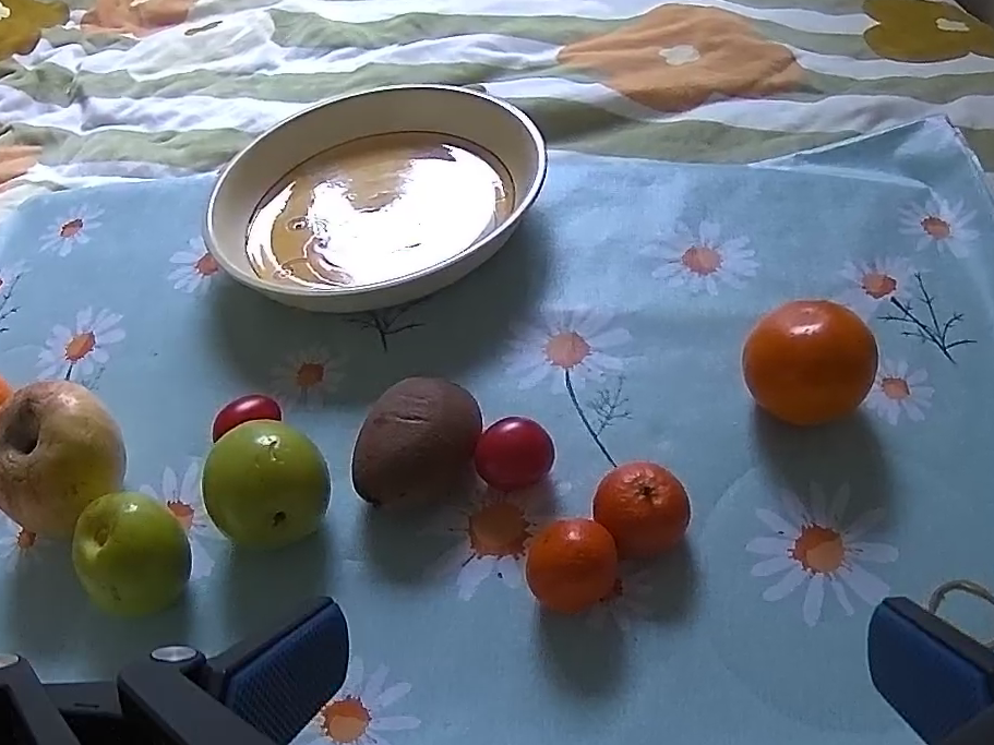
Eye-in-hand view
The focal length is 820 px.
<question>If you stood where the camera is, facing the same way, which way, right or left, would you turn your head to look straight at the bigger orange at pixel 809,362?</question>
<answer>right</answer>
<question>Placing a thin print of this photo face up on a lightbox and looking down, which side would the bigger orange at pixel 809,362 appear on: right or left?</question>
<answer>right</answer>
